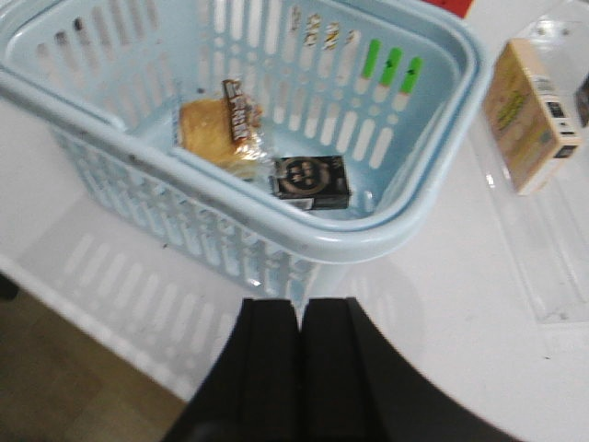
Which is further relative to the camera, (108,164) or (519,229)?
(519,229)

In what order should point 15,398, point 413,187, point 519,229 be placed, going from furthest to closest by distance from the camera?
point 15,398, point 519,229, point 413,187

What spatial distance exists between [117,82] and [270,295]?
0.237 m

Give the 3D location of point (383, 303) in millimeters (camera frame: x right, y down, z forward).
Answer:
(83, 84, 411)

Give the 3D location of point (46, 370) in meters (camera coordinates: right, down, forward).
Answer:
(-0.597, 0.390, 1.113)

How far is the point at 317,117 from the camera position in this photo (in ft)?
1.520

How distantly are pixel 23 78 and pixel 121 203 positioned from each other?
137 mm

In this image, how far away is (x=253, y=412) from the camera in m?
0.073

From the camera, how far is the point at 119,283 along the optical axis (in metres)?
0.401

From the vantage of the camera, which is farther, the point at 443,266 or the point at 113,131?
the point at 443,266

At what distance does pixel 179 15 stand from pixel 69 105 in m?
0.211

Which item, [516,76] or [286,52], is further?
[516,76]

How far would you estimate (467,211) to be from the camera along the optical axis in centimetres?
47.8

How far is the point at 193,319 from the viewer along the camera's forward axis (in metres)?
0.389

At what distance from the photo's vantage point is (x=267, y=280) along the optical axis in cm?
35.5

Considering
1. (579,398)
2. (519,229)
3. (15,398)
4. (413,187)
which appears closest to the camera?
(413,187)

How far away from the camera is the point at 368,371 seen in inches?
3.17

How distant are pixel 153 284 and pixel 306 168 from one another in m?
0.178

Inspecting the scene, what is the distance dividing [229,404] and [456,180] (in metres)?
0.469

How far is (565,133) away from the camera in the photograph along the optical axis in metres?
0.426

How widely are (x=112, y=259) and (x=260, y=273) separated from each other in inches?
6.04

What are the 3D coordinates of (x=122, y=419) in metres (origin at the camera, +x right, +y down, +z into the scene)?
(-0.393, 0.488, 1.067)

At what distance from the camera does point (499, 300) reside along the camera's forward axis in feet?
1.388
